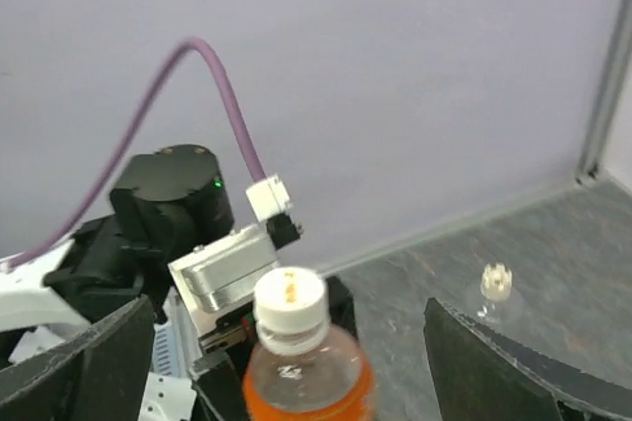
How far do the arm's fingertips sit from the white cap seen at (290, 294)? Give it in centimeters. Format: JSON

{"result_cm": 5.7}

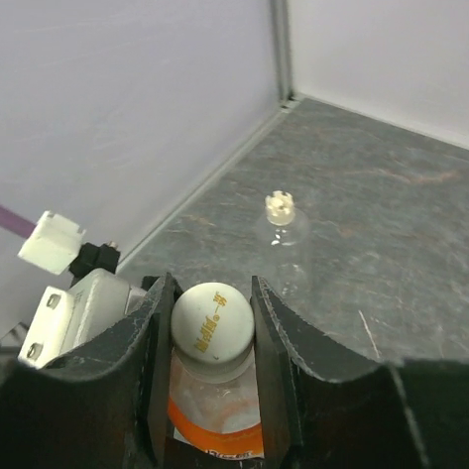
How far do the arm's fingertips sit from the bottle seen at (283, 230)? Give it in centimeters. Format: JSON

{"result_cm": 33.0}

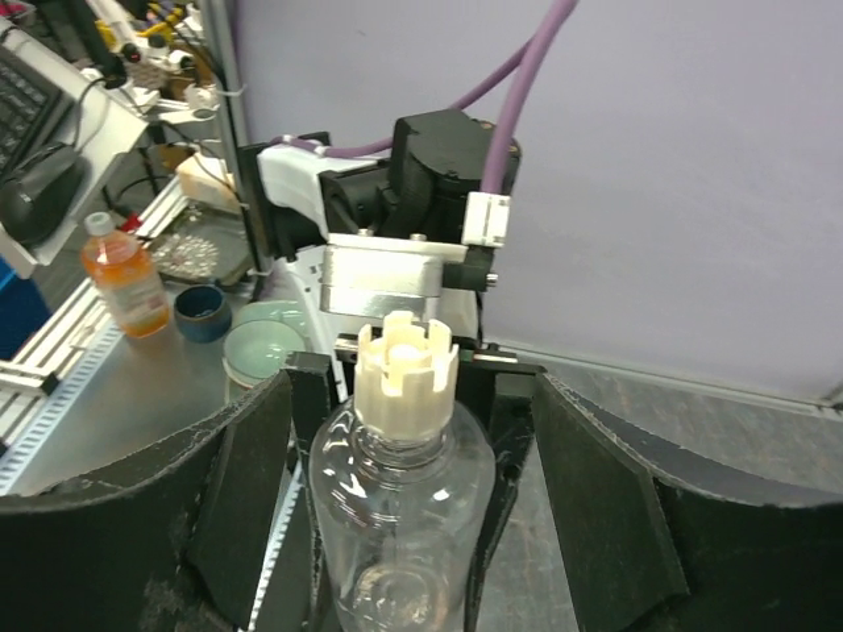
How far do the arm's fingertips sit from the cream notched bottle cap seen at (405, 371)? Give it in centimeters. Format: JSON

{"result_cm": 0.6}

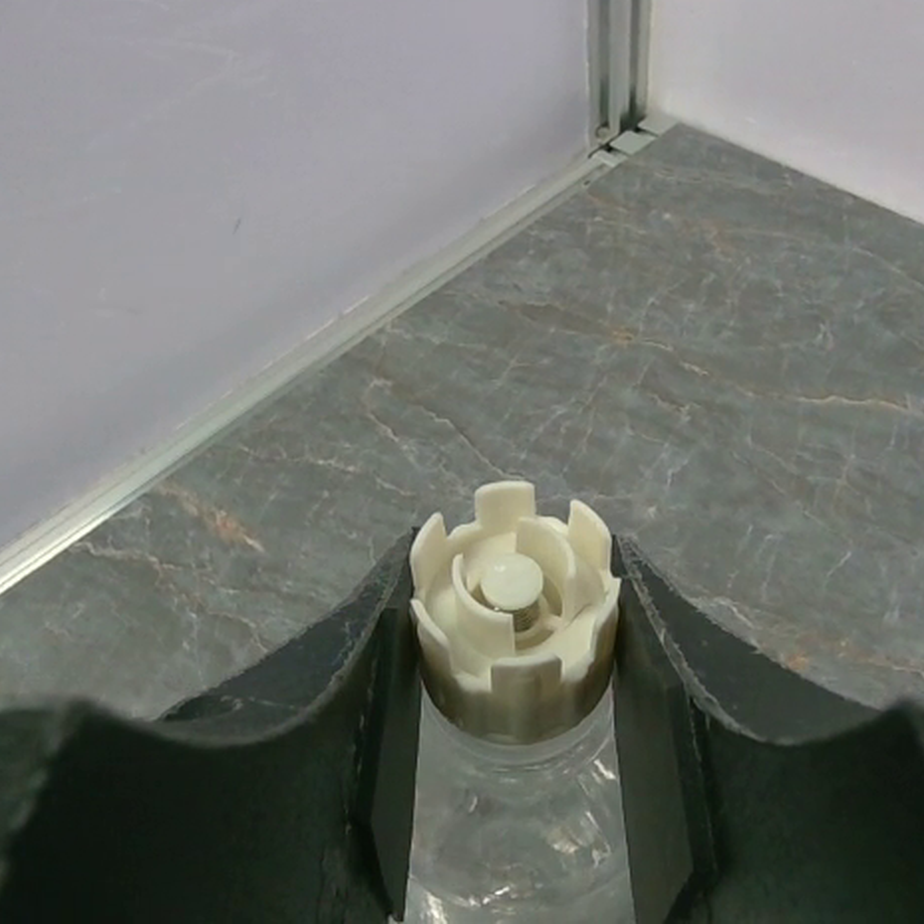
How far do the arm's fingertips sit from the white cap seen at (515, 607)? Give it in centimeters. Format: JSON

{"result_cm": 3.8}

